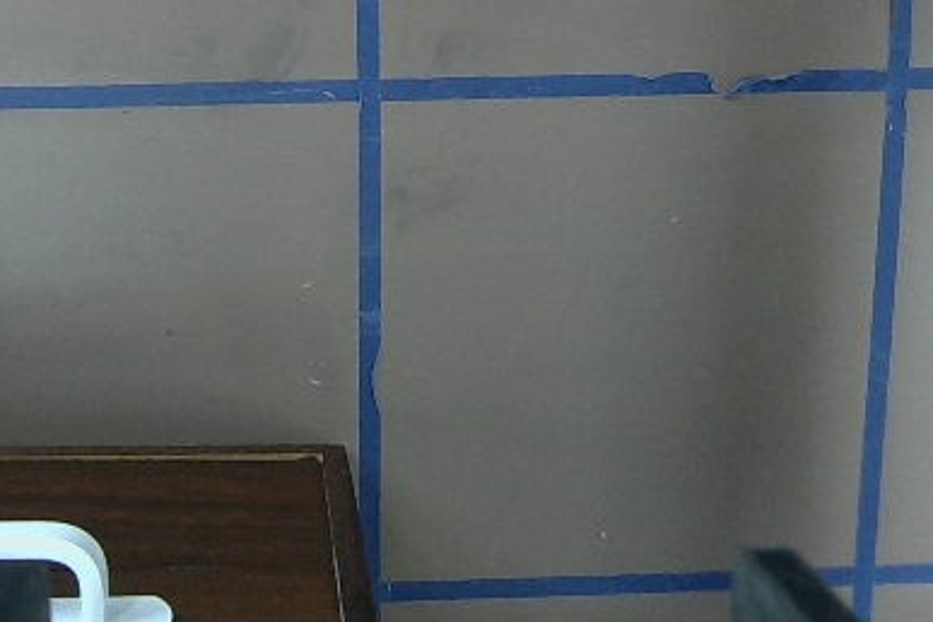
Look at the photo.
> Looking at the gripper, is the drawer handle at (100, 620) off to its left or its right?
Left
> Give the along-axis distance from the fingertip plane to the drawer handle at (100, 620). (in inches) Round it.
7 inches
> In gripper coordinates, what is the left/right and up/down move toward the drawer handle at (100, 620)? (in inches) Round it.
Left: 3 inches, down: 4 inches
